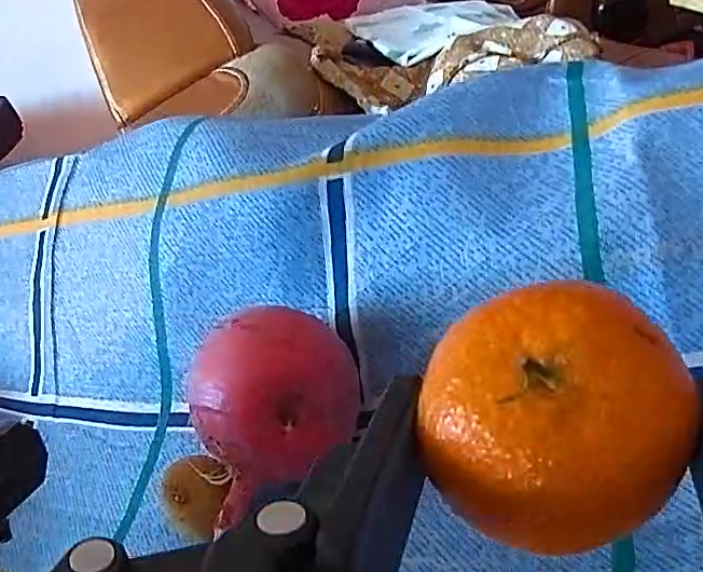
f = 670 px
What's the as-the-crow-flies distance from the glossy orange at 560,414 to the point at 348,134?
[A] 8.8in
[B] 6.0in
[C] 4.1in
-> [B] 6.0in
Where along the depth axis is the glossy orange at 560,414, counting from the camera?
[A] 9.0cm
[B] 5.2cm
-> [A] 9.0cm
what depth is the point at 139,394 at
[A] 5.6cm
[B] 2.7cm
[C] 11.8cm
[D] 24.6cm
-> [D] 24.6cm
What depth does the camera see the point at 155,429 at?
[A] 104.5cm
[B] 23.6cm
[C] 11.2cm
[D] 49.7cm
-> [B] 23.6cm
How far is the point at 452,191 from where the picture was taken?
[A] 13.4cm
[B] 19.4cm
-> [B] 19.4cm
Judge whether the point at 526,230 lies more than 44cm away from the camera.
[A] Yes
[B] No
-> [B] No
